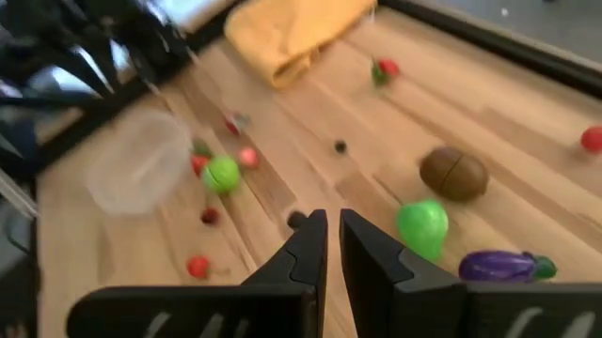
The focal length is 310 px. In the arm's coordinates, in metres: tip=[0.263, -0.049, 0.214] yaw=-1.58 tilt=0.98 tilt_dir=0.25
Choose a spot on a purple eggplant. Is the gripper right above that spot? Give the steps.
Purple eggplant: at (496, 266)
Spot straight below the gripper: (401, 311)
Offset right in the picture ≈ 0.086 m
Offset up in the picture ≈ 0.029 m
Picture right, in the arm's axes = (cos(yaw), sin(yaw)) = (cos(-1.58), sin(-1.58)) = (-0.009, -1.000)
Picture up, in the arm's axes = (-sin(yaw), cos(yaw)) = (1.000, -0.009)
Move = offset right * picture right + offset up * picture up = 0.086 * (-0.009, -1.000) + 0.029 * (1.000, -0.009) = (0.028, -0.086) m
Goal = tip + move = (0.263, -0.049) + (0.028, -0.086) = (0.291, -0.135) m
Distance to move = sqrt(0.028^2 + (-0.086)^2) = 0.090 m
Lined up (within 0.02 m)? 0.090 >= 0.02, so no
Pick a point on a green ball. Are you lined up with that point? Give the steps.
Green ball: at (220, 173)
Spot straight below the gripper: (401, 311)
Offset right in the picture ≈ -0.206 m
Offset up in the picture ≈ 0.175 m
Picture right, in the arm's axes = (cos(yaw), sin(yaw)) = (cos(-1.58), sin(-1.58)) = (-0.009, -1.000)
Picture up, in the arm's axes = (-sin(yaw), cos(yaw)) = (1.000, -0.009)
Move = offset right * picture right + offset up * picture up = -0.206 * (-0.009, -1.000) + 0.175 * (1.000, -0.009) = (0.177, 0.204) m
Goal = tip + move = (0.263, -0.049) + (0.177, 0.204) = (0.440, 0.155) m
Distance to move = sqrt(0.177^2 + 0.204^2) = 0.270 m
Lined up (within 0.02 m)? 0.270 >= 0.02, so no
